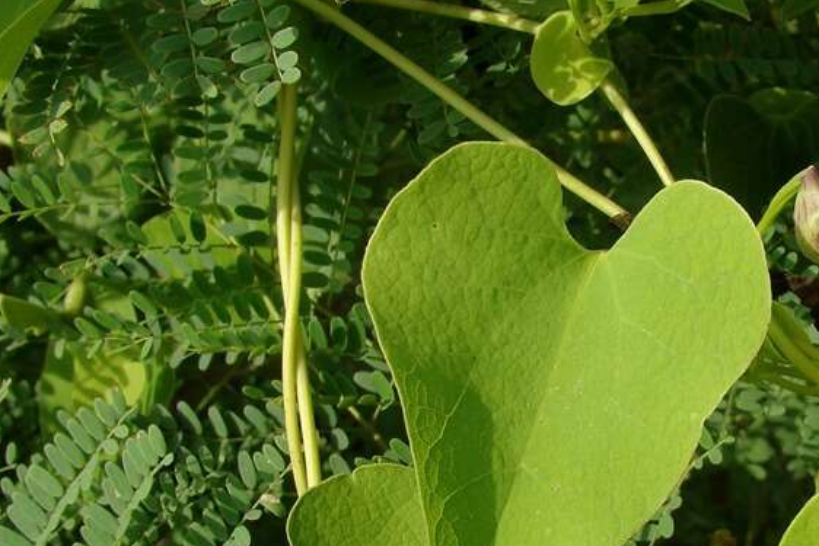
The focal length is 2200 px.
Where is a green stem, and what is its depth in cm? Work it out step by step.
Location: (287, 284)
Edges: (281, 88), (298, 492)
Apparent size = √((298 − 281)² + (492 − 88)²) = 404 px
Real size ≈ 7.0 cm
Depth = focal length × real size ÷ apparent size = 2200 × 7.0 ÷ 404 = 38.1 cm
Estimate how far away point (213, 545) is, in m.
0.370
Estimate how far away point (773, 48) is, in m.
0.418
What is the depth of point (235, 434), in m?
0.396
